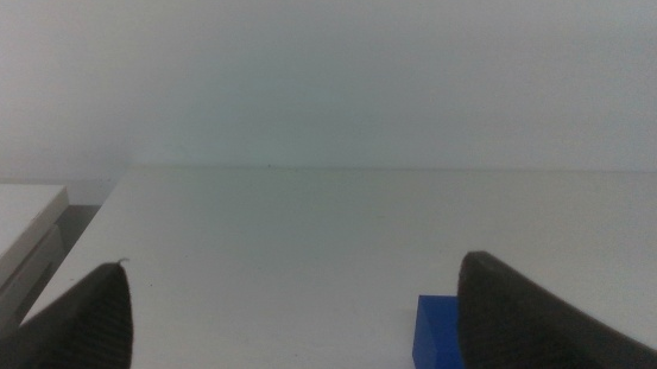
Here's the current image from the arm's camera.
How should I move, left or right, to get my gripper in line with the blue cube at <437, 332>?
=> right
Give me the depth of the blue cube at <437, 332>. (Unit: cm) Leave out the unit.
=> 32.8
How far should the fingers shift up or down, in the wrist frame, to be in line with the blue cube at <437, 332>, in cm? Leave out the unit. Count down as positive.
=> 14.4
